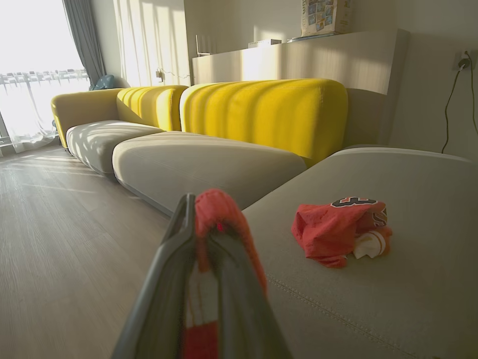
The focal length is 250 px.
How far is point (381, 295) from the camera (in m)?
0.404
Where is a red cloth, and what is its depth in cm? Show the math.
Pixel: (327, 227)
Edge pixels: (337, 201), (346, 262)
Size in pixels = sqrt((346 - 337)**2 + (262 - 201)**2) = 62 px
Actual size ~ 12.1 cm
Depth = focal length * actual size / size in pixels = 250 * 12.1 / 62 = 48.8 cm
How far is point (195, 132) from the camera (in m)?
1.820
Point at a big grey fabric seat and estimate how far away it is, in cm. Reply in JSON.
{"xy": [172, 163], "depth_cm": 118.7}
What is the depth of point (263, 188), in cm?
96.4
